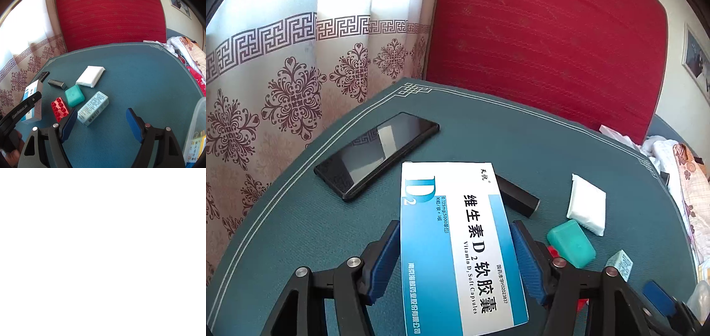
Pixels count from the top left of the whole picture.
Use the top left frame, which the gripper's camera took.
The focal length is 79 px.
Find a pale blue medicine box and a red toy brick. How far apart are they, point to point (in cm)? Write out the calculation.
Pale blue medicine box: at (93, 107), depth ≈ 12.4 cm
Red toy brick: at (59, 109), depth ≈ 14.1 cm
Gap in the image plane ≈ 7.4 cm
Depth gap = 14.1 − 12.4 = 1.7 cm
Straight-line distance = √(gap in the image plane² + depth gap²) = √(7.4² + 1.7²) = 7.6 cm
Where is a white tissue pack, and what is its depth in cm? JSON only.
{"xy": [90, 76], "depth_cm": 19.1}
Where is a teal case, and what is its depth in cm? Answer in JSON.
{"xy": [74, 96], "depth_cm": 16.1}
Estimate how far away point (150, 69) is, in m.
0.200
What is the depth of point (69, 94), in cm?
16.7
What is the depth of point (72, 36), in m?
0.870
